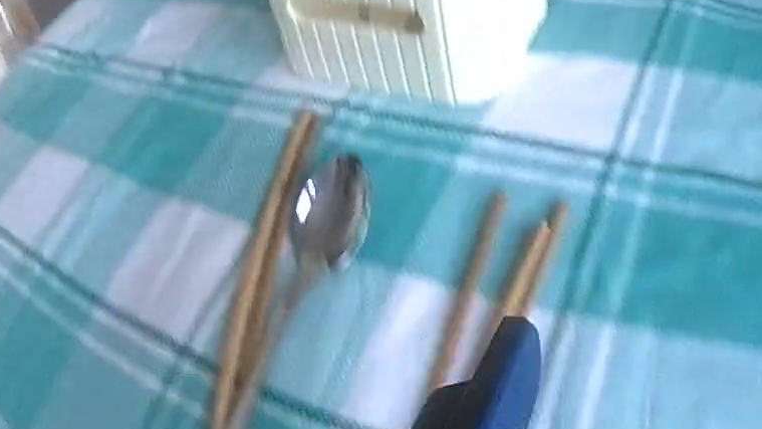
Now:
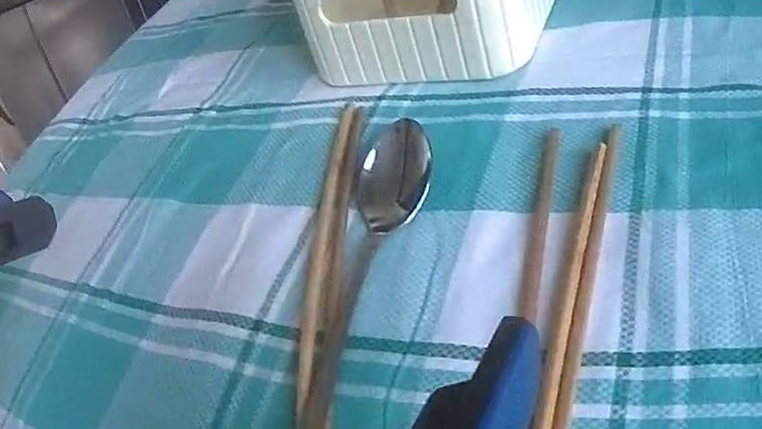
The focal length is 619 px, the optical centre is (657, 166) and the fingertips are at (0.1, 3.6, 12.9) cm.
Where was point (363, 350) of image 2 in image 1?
[276, 404]
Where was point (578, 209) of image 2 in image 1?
[504, 296]
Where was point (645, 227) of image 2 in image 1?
[567, 334]
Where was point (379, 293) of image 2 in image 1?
[298, 346]
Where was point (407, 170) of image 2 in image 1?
[339, 221]
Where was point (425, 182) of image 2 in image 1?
[359, 231]
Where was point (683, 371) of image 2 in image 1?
out of view
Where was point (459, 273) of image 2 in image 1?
[374, 343]
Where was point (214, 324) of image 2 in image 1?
[146, 335]
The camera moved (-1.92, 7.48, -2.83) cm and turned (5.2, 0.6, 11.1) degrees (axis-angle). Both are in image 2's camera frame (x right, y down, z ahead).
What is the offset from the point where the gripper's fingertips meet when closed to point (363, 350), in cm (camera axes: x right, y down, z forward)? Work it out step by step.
Match in image 1: (276, 404)
Lens distortion: too large to triangulate
Depth by eye ~ 22.9 cm
Right of the camera ~ -12.2 cm
Down from the camera ~ 7.6 cm
From the fingertips = (right, down, depth) - fingertips = (-12.2, 7.6, 22.9) - (0.1, 3.6, 12.9) = (-12.3, 4.0, 10.0) cm
Between the fingers? no
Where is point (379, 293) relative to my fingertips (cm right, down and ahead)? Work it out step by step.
Match in image 1: (298, 346)
Lens distortion: too large to triangulate
Depth by eye ~ 25.2 cm
Right of the camera ~ -12.4 cm
Down from the camera ~ 5.7 cm
From the fingertips = (right, down, depth) - fingertips = (-12.4, 5.7, 25.2) - (0.1, 3.6, 12.9) = (-12.5, 2.1, 12.3) cm
Between the fingers? no
